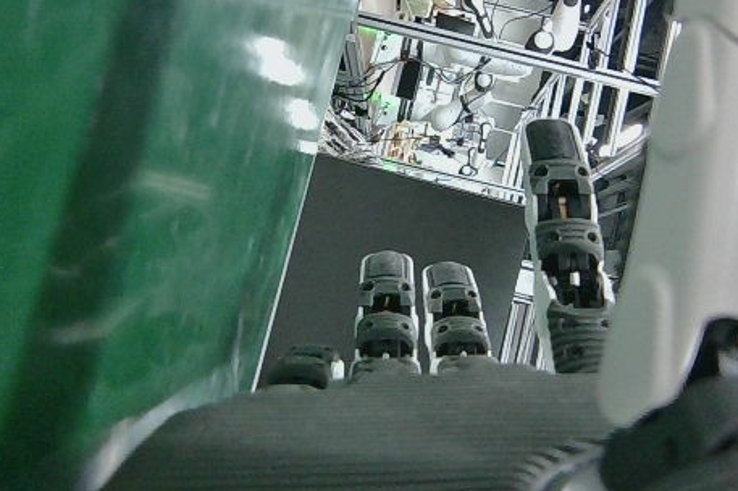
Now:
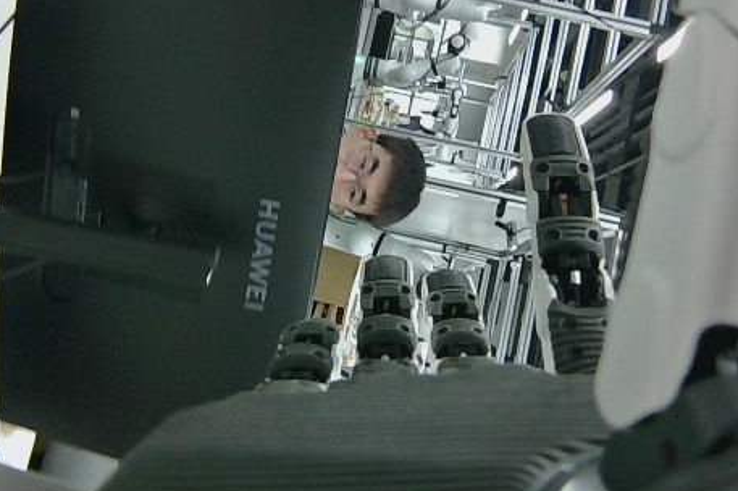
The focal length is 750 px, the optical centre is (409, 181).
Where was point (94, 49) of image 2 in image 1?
hidden
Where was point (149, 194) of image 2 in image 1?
hidden
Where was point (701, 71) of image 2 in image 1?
on the gripper
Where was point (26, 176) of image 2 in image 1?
hidden
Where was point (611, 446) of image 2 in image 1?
on the gripper
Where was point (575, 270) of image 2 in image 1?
on the gripper
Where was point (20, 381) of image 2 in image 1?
out of view
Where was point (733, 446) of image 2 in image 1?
on the gripper
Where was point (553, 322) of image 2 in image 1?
on the gripper
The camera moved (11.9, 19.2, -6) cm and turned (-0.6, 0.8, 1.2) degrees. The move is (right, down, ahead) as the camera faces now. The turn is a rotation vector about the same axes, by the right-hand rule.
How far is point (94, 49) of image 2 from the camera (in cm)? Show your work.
Same point in image 1: hidden, so can't triangulate
Depth ≈ 66.2 cm
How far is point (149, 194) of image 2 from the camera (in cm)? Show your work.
Same point in image 1: hidden, so can't triangulate
Depth ≈ 68.5 cm
